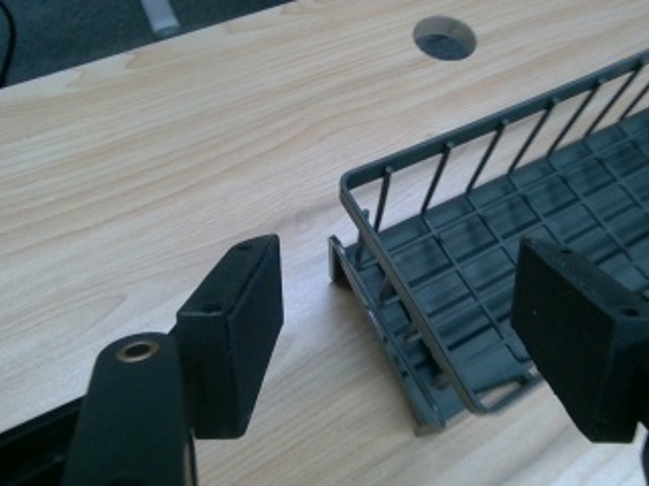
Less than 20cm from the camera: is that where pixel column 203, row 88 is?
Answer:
No.
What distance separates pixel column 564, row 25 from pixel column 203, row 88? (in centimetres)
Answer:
28.9cm or so.
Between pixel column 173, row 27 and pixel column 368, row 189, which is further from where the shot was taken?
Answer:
The farther one is pixel column 173, row 27.
